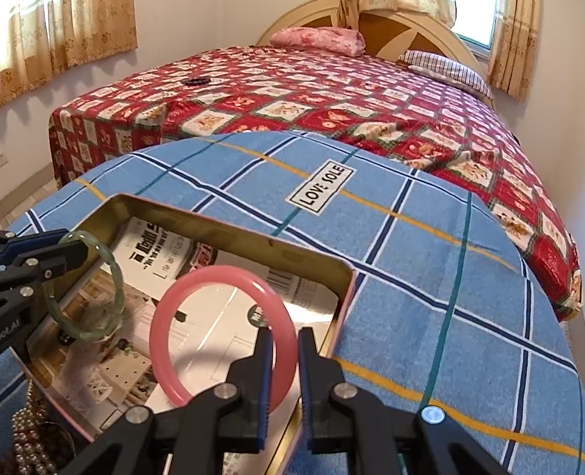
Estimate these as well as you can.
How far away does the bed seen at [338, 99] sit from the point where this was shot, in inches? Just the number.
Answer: 22.8
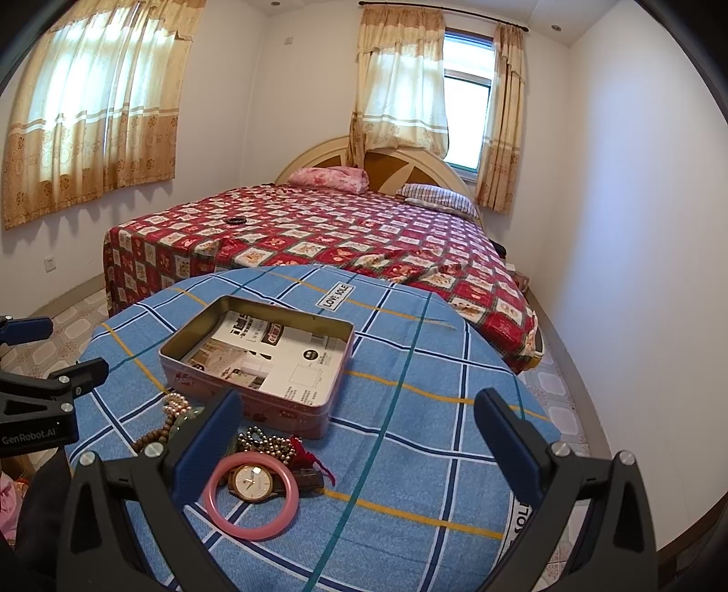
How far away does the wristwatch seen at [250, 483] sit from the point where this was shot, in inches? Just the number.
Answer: 7.4
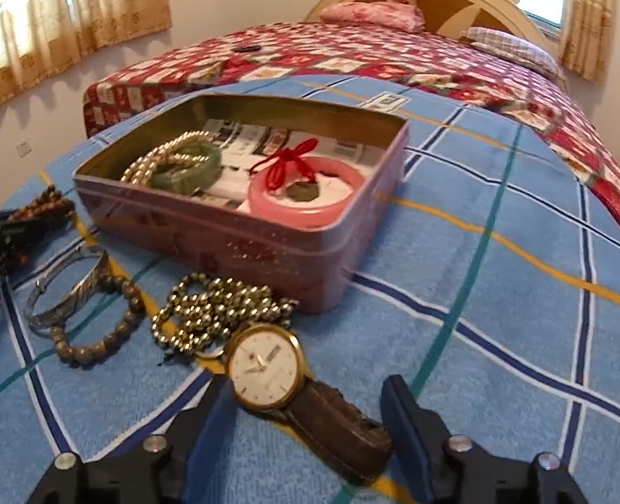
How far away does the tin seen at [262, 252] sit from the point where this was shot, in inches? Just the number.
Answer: 5.3
